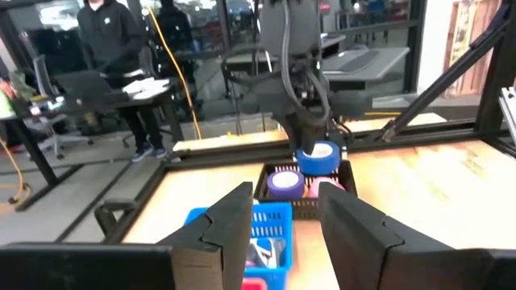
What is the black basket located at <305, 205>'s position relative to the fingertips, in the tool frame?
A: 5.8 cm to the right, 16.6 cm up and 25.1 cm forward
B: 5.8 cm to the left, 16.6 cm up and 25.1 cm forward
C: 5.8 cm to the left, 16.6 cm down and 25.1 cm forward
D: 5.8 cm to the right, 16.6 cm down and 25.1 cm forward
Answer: D
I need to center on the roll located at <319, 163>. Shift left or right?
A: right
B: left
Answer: A
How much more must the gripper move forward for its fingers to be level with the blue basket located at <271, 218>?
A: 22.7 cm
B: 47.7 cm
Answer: A
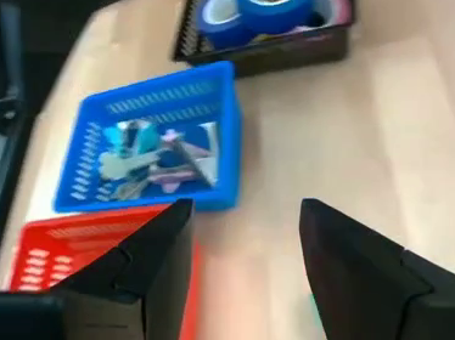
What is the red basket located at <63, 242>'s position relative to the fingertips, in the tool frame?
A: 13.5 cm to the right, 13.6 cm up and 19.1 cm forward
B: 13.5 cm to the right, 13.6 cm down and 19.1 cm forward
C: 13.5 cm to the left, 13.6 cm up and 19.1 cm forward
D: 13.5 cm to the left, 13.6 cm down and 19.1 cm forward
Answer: D
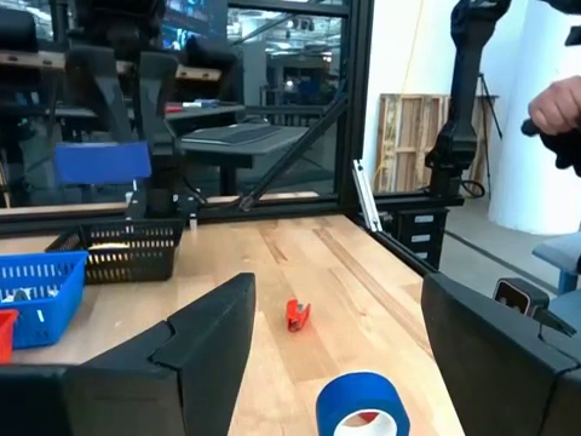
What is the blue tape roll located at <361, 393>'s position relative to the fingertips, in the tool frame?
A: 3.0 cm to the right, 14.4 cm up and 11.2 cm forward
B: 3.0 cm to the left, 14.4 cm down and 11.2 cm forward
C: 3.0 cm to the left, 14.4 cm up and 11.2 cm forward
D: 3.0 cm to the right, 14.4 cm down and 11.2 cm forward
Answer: D
